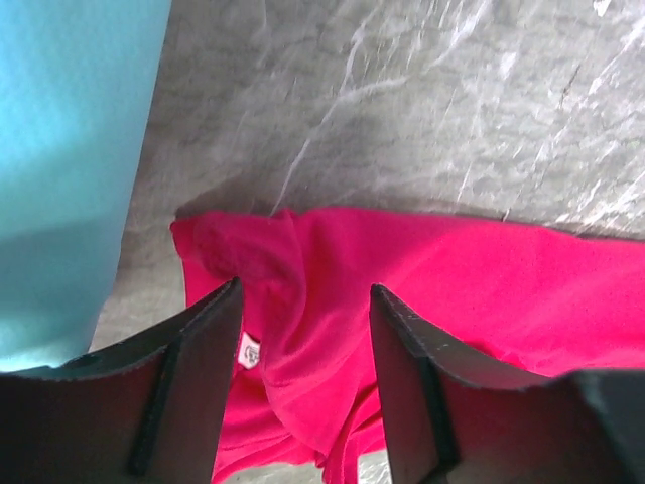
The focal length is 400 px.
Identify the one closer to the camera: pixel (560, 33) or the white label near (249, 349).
pixel (560, 33)
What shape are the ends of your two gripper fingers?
They taper towards narrow tips.
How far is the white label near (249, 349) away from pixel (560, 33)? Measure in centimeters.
21
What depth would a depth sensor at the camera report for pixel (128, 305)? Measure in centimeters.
19
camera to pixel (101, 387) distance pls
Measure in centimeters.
6
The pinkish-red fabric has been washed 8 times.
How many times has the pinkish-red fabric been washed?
It has been washed 8 times.
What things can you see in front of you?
Pinkish-red cloth, light blue object, grey scuffed surface, black gripper fingers
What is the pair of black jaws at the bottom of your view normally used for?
Gripping and picking things up
